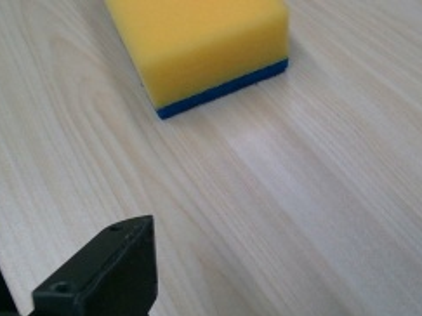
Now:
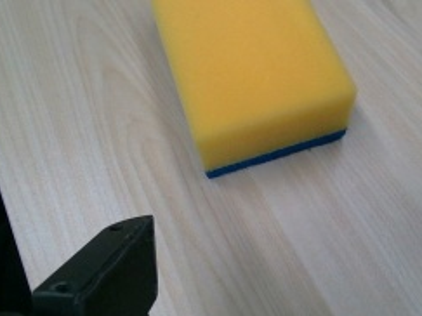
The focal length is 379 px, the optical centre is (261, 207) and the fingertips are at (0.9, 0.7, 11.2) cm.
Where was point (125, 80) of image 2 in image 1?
[73, 47]
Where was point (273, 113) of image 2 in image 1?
[213, 37]
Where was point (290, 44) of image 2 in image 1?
out of view
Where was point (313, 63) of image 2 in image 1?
out of view
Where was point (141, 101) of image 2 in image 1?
[90, 63]
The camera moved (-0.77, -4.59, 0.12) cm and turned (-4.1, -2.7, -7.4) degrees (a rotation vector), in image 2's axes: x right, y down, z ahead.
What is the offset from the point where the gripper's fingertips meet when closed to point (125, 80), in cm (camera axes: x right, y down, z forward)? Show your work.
Same point in image 1: (73, 47)
Lens distortion: small
Corrected for the turn = (73, 47) rotated by (4.1, 2.7, 7.4) degrees = (113, -5)
Disparity in y = -5 − 80 = -85 px
Pixels from centre = -5 − 207 = -212 px
Depth = (focal length × move down − pixels from centre × move ahead) ÷ disparity = (379 × (-4.59) − (-212) × 0.12) ÷ (-85) = (-1739.61 − (-25.44)) ÷ (-85) = -1714.17 ÷ (-85) = 20.2 cm
Right of the camera = (x − centre x) × depth ÷ focal length = (125 − 261) × 20.2 ÷ 379 = -7.2 cm
Down from the camera = (y − centre y) × depth ÷ focal length = (80 − 207) × 20.2 ÷ 379 = -6.8 cm
From the fingertips = (right, down, depth) − fingertips = (-7.2, -6.8, 20.2) − (0.9, 0.7, 11.2) = (-8.1, -7.5, 9.0) cm
Between the fingers? no
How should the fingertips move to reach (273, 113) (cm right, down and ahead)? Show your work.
Same point in image 1: (213, 37)
Lens distortion: small
Corrected for the turn = (213, 37) rotated by (4.1, 2.7, 7.4) degrees = (254, 0)
Disparity in y = 0 − 113 = -113 px
Pixels from centre = 0 − 207 = -207 px
Depth = (focal length × move down − pixels from centre × move ahead) ÷ disparity = (379 × (-4.59) − (-207) × 0.12) ÷ (-113) = (-1739.61 − (-24.84)) ÷ (-113) = -1714.77 ÷ (-113) = 15.2 cm
Right of the camera = (x − centre x) × depth ÷ focal length = (273 − 261) × 15.2 ÷ 379 = 0.5 cm
Down from the camera = (y − centre y) × depth ÷ focal length = (113 − 207) × 15.2 ÷ 379 = -3.8 cm
From the fingertips = (right, down, depth) − fingertips = (0.5, -3.8, 15.2) − (0.9, 0.7, 11.2) = (-0.4, -4.5, 4.0) cm
Between the fingers? no
